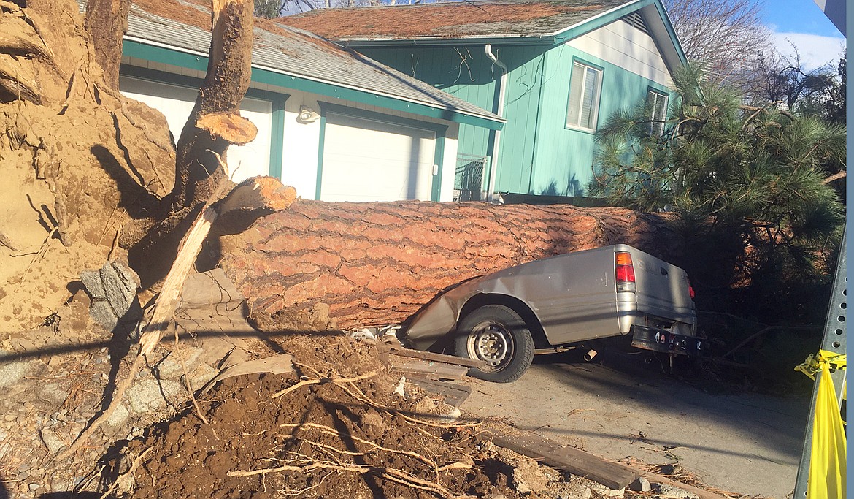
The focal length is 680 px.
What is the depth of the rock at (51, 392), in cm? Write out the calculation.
Endpoints: (38, 394), (68, 394)
Actual size ≈ 18.8 cm
Size in the image = 68 - 38 = 30 px
Distance = focal length × actual size / size in the image = 680 × 18.8 / 30 = 426.1 cm
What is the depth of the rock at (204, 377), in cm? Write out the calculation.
Endpoints: (192, 389), (215, 368)
Actual size ≈ 20.4 cm
Size in the image = √((215 - 192)² + (389 - 368)²) = 31 px
Distance = focal length × actual size / size in the image = 680 × 20.4 / 31 = 447.5 cm
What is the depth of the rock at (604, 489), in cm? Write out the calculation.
Endpoints: (584, 482), (624, 493)
Actual size ≈ 25.4 cm
Size in the image = √((624 - 584)² + (493 - 482)²) = 41 px
Distance = focal length × actual size / size in the image = 680 × 25.4 / 41 = 421.3 cm
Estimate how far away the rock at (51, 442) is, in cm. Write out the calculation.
Endpoints: (41, 429), (60, 450)
Actual size ≈ 16.5 cm
Size in the image = √((60 - 41)² + (450 - 429)²) = 28 px
Distance = focal length × actual size / size in the image = 680 × 16.5 / 28 = 400.7 cm
